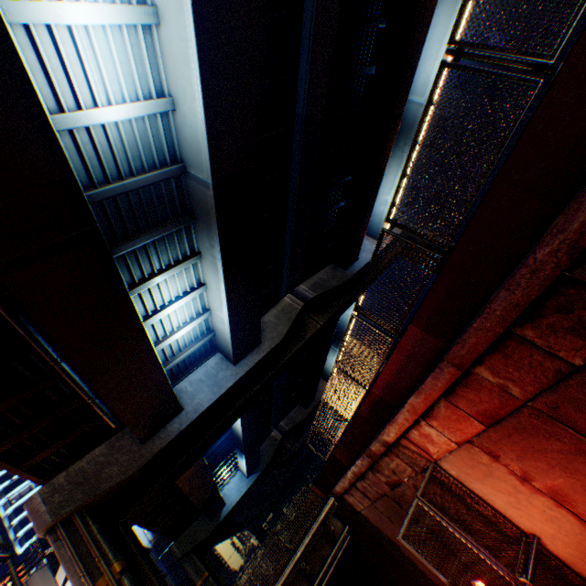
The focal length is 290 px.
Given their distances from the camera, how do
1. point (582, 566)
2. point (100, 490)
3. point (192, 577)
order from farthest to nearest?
1. point (192, 577)
2. point (100, 490)
3. point (582, 566)

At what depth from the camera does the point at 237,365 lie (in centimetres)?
1623

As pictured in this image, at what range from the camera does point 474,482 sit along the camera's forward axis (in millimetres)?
7230

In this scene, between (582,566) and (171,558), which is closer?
(582,566)

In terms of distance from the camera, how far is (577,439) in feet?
16.1

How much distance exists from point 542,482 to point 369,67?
17168 millimetres

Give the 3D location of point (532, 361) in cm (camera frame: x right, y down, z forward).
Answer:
(383, 109, 469)

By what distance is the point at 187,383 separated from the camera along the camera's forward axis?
15305 millimetres

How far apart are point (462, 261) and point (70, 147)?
351 inches

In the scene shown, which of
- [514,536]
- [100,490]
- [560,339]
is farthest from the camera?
[100,490]

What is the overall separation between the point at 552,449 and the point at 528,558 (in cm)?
328

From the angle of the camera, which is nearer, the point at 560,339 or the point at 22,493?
the point at 560,339

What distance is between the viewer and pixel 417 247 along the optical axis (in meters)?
5.25

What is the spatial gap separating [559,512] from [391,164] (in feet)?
68.6

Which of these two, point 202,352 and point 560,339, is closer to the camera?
point 560,339

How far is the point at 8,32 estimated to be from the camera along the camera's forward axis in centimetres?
442

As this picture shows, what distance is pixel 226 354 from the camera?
1619 centimetres

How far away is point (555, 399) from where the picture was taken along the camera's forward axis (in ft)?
15.8

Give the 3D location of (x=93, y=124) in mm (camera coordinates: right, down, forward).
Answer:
(-4633, -3930, 6816)

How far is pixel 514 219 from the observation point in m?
4.04

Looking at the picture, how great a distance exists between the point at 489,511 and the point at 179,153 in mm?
12894

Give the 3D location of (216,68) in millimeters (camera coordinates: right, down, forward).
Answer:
(-1851, -5442, 7094)

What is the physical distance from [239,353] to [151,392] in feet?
17.0
